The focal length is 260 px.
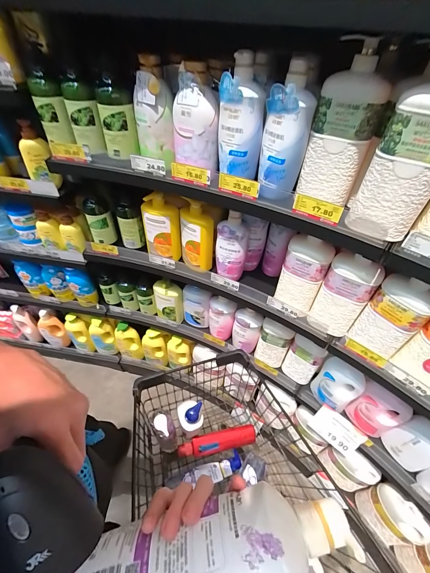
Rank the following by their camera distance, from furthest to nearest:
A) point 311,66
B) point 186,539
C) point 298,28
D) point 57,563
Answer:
1. point 311,66
2. point 298,28
3. point 186,539
4. point 57,563

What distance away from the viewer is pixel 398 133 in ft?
1.268

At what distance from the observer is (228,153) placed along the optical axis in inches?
21.25

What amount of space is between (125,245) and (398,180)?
0.741 metres

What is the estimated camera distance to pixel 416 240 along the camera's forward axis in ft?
1.439

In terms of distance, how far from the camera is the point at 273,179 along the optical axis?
0.534 meters

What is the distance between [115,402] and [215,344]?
0.645 m

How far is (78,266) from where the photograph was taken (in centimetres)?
95.0

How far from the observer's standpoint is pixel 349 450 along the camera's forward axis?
832 millimetres

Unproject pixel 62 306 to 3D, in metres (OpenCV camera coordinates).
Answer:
(-0.670, 0.087, 1.151)

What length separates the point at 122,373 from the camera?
57.48 inches

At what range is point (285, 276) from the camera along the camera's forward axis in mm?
675

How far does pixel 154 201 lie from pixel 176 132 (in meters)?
0.214

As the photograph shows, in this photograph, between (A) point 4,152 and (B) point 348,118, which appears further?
(A) point 4,152

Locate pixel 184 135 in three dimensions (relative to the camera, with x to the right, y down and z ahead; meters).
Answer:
(-0.065, -0.323, 0.559)

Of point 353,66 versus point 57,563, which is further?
point 353,66

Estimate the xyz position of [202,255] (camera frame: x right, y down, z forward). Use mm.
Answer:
(-38, -93, 803)

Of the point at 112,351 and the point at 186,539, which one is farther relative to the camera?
the point at 112,351

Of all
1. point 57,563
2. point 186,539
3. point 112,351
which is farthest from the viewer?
point 112,351

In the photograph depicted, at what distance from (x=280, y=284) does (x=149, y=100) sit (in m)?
0.518

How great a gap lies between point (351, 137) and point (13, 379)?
1.909 feet

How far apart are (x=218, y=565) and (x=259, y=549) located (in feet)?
0.104

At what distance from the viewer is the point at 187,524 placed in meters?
0.220
